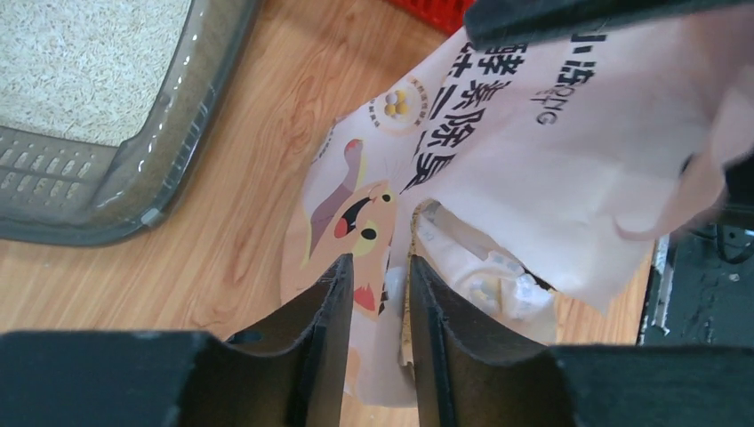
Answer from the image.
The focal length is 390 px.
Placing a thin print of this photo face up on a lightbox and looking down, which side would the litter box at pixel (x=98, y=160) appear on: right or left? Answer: left
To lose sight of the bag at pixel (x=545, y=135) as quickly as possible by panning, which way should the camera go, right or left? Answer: left
